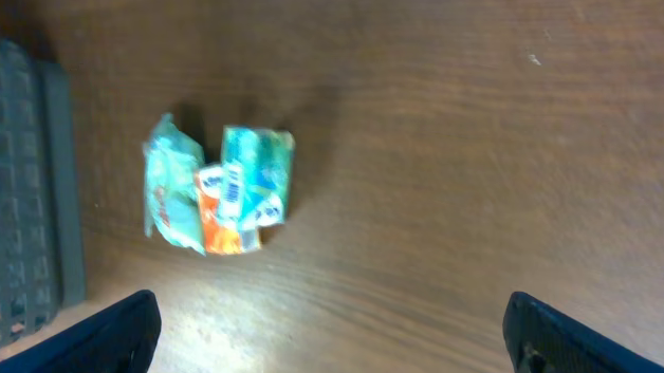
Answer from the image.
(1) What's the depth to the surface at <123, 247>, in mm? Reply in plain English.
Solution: In camera coordinates, the surface at <123, 247> has a depth of 401 millimetres.
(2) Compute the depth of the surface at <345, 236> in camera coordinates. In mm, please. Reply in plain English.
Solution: The distance between the camera and the surface at <345, 236> comes out to 263 millimetres.
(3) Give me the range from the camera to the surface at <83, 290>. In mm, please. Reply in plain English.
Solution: The depth of the surface at <83, 290> is 444 millimetres.
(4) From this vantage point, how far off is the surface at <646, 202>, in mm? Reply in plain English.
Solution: The distance from the camera to the surface at <646, 202> is 179 millimetres.
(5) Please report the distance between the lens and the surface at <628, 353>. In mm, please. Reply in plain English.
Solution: The surface at <628, 353> is at a depth of 63 millimetres.
